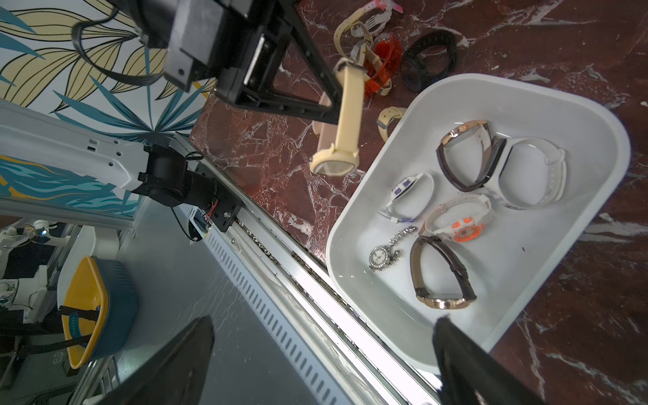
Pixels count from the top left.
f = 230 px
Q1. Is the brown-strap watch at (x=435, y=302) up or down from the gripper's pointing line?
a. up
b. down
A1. b

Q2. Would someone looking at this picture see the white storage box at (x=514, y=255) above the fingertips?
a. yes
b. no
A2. a

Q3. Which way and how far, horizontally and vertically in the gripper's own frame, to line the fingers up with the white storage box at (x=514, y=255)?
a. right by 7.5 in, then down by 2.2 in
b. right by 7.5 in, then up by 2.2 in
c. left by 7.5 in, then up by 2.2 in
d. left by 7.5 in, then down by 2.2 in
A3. a

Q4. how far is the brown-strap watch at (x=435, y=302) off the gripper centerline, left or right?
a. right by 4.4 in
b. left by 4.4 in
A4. a

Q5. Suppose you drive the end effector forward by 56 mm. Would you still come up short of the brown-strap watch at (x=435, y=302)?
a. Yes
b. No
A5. a

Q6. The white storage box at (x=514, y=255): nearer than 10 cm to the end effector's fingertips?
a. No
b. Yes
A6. a

